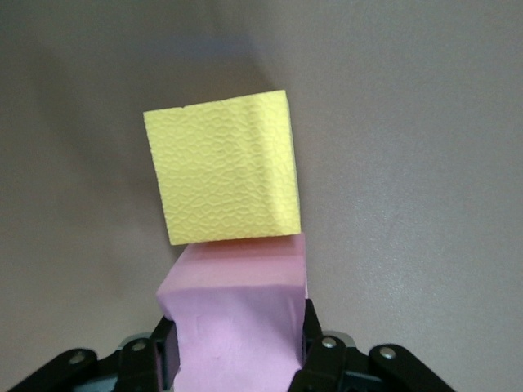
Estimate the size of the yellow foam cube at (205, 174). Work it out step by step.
Physical span ≈ 5.7 cm
Edge pixels: (158, 182), (293, 161)
Span in the image = √((293 − 158)² + (182 − 161)²) = 137 px
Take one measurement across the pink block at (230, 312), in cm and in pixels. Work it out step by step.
Physical span ≈ 5.8 cm
Edge pixels: (163, 312), (303, 312)
Span in the image = 303 − 163 = 140 px
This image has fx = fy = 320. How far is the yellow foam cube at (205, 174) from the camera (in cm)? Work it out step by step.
Distance from the camera = focal length × physical span / span in the image = 320 × 5.7 / 137 = 13.3 cm
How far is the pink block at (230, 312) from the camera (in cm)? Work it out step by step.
Distance from the camera = focal length × physical span / span in the image = 320 × 5.8 / 140 = 13.3 cm
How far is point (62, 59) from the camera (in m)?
0.191
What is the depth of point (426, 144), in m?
0.183
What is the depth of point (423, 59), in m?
0.173
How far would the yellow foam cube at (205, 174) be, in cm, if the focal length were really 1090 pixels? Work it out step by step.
Distance from the camera = focal length × physical span / span in the image = 1090 × 5.7 / 137 = 45.4 cm
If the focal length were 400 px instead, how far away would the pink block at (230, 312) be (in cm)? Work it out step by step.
Distance from the camera = focal length × physical span / span in the image = 400 × 5.8 / 140 = 16.6 cm
